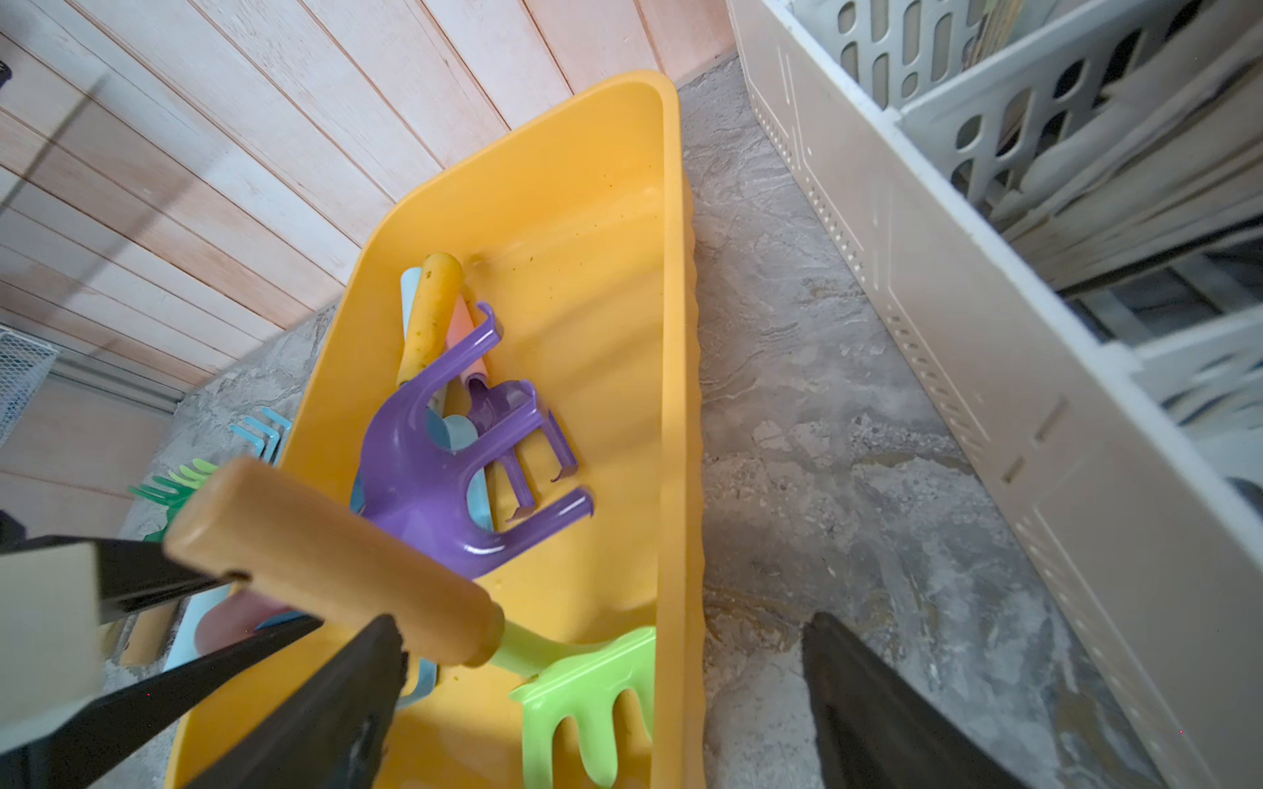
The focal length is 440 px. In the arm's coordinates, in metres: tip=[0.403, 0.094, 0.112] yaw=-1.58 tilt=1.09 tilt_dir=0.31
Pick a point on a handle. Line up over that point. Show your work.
Handle: pixel (318, 568)
Spot straight below the gripper: (661, 646)
Gap right in the picture ≈ -0.064 m
Gap up in the picture ≈ 0.014 m
Picture right, in the arm's axes = (cos(yaw), sin(yaw)) = (cos(-1.58), sin(-1.58)) = (-0.009, -1.000)
Picture up, in the arm's axes = (-sin(yaw), cos(yaw)) = (1.000, -0.009)
Move = gap right · picture right + gap up · picture up = -0.064 · (-0.009, -1.000) + 0.014 · (1.000, -0.009) = (0.015, 0.064) m
Target = tip + move = (0.403, 0.094) + (0.015, 0.064) = (0.418, 0.158) m
Length of the move = √(0.015² + 0.064²) = 0.066 m
Lined up before moving (within 0.02 m)? 0.066 ≥ 0.02, so no
